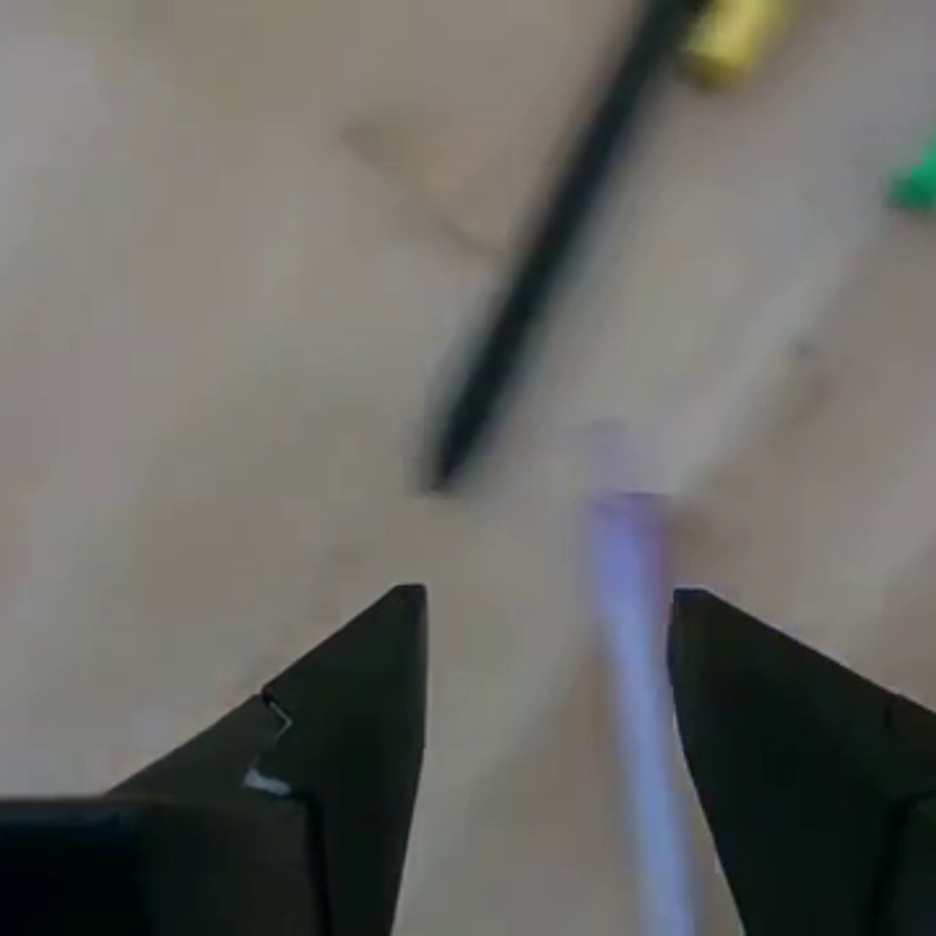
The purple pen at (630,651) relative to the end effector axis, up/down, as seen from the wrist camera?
According to the wrist camera, the purple pen at (630,651) sits relative to the claw's center line at 0.029 meters down.
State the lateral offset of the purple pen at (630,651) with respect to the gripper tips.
I need to move sideways to line up with the purple pen at (630,651), and the move is 0.019 meters to the right.
